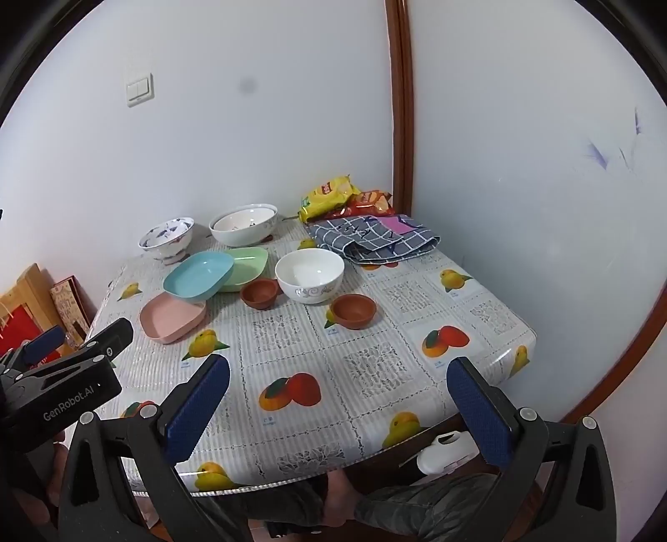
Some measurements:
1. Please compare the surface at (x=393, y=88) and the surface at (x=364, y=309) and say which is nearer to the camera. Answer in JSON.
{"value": "surface at (x=364, y=309)"}
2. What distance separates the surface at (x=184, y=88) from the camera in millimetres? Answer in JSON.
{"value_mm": 459}
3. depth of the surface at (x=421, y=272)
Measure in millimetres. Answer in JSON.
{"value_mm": 521}
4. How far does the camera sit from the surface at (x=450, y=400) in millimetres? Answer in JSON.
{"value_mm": 295}
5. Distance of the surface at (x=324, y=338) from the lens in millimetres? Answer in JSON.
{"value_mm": 388}
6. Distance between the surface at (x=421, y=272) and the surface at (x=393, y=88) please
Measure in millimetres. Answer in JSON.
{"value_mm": 628}
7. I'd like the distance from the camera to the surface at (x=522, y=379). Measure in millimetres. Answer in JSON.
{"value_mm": 513}
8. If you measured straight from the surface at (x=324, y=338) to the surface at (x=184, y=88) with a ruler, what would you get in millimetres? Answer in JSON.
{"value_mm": 751}
